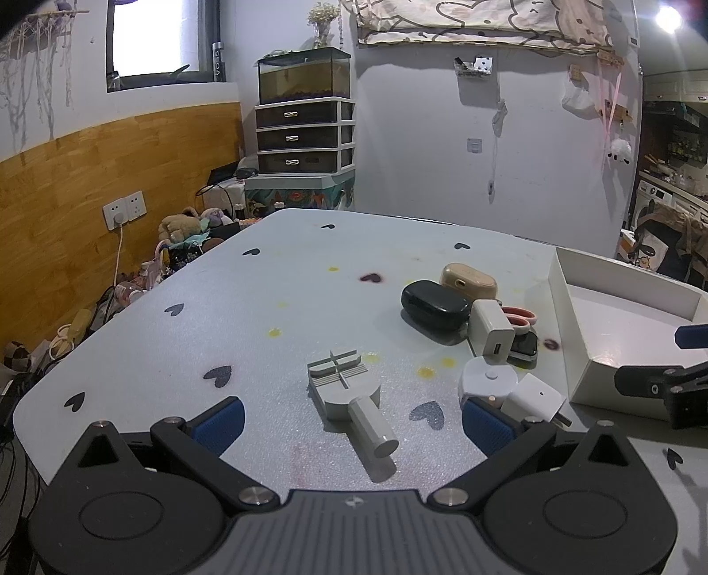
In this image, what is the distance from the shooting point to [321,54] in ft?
2.771

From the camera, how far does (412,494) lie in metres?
0.061

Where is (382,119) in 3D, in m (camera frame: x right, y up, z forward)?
(0.115, 0.786, 1.100)

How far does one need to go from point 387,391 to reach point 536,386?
0.126 m

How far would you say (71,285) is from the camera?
2.313ft

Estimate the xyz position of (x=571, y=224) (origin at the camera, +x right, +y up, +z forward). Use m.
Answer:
(0.852, 0.384, 1.040)

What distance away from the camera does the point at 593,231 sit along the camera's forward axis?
3.329 feet

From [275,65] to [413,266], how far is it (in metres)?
1.045

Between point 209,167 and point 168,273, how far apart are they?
0.622m

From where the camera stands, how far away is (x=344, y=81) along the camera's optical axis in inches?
38.59

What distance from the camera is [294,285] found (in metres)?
0.427

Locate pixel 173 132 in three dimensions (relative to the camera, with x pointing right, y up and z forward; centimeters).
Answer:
(-65.8, 69.5, 93.1)

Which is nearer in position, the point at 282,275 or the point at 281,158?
the point at 282,275

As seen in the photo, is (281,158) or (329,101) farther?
(281,158)

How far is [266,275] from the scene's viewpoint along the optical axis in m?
0.453

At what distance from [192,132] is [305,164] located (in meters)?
0.493

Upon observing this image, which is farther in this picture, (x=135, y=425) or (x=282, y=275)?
(x=282, y=275)

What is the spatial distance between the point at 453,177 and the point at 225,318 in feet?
3.564

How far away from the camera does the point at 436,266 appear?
468 millimetres

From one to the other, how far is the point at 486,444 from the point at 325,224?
0.567 metres

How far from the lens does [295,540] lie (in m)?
0.048

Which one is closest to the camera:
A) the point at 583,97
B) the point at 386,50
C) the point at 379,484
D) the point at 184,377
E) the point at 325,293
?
the point at 379,484

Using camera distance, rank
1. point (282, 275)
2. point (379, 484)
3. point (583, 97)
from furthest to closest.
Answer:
point (583, 97), point (282, 275), point (379, 484)
